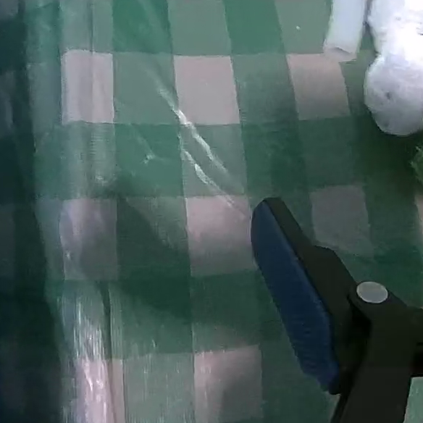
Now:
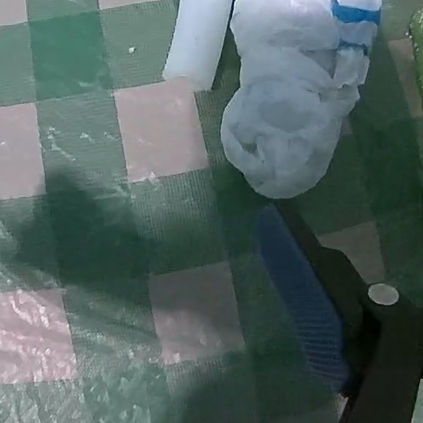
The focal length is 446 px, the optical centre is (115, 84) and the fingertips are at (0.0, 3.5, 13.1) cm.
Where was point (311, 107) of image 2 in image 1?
out of view
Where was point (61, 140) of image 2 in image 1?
[250, 85]
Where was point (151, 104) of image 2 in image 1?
[312, 68]
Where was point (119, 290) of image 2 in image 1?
[290, 198]
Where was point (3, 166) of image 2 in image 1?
[207, 100]
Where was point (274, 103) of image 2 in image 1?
[401, 65]
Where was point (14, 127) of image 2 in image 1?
[214, 72]
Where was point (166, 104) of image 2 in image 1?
[322, 69]
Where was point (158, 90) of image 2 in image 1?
[317, 59]
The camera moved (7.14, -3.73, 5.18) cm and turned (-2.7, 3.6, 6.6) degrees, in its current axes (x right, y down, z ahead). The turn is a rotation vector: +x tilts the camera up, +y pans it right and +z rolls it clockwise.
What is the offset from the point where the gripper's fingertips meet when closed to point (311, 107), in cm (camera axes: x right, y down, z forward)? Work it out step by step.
In image 1: out of view, so can't triangulate
Depth ~ 12.5 cm
Right of the camera ~ 5.9 cm
Down from the camera ~ 0.7 cm
Offset = (right, down, depth) - fingertips = (5.9, 0.7, 12.5) - (0.0, 3.5, 13.1) = (5.9, -2.8, -0.6) cm
Between the fingers? no
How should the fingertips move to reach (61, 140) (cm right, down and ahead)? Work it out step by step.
In image 1: (250, 85)
Lens distortion: small
With the camera's turn undone = (250, 85) rotated by (2.7, -3.6, -6.6) degrees = (218, 50)
Disparity in x = 218 - 61 = 157 px
Pixels from centre = 218 - 115 = 103 px
Depth = (focal length * move right - pixels from centre * move ahead) / disparity = (446 * 7.14 - 103 * 5.18) / 157 = (3184.44 - 533.54) / 157 = 2650.9 / 157 = 16.9 cm
Right of the camera = (x - centre x) * depth / focal length = (61 - 115) * 16.9 / 446 = -2.0 cm
Down from the camera = (y - centre y) * depth / focal length = (140 - 84) * 16.9 / 446 = 2.1 cm
Offset = (right, down, depth) - fingertips = (-2.0, 2.1, 16.9) - (0.0, 3.5, 13.1) = (-2.0, -1.4, 3.8) cm
Between the fingers? no
